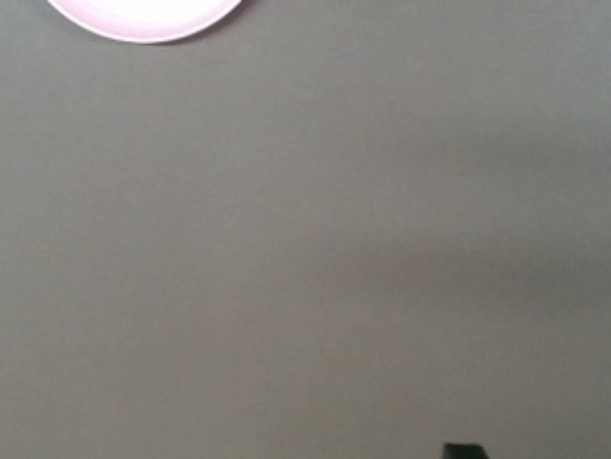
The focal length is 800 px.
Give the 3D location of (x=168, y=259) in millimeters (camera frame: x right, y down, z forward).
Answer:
(-111, 24, 643)

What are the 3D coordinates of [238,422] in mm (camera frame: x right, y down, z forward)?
(-57, 161, 678)

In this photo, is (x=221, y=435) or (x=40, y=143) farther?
(x=221, y=435)

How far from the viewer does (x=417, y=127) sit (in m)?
0.619

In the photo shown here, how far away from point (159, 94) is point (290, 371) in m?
0.248

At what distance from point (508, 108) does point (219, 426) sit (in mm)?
349

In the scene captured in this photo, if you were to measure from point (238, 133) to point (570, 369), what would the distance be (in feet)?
1.080

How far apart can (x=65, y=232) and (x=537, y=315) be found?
38.6cm

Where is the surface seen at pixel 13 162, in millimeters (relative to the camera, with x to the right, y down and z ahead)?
(-233, -53, 623)

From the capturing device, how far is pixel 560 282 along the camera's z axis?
650 mm

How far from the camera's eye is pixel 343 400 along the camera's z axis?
2.207 feet

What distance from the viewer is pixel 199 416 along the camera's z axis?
0.676 meters

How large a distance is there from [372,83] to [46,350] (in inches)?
13.59

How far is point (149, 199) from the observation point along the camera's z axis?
63.1cm

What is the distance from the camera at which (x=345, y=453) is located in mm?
685

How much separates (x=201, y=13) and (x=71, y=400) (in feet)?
1.112

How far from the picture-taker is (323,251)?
64.2 cm

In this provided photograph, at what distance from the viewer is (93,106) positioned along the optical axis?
0.613 m

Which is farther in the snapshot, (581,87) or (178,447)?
(178,447)

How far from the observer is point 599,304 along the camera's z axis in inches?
25.78

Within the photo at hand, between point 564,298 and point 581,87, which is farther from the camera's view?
point 564,298
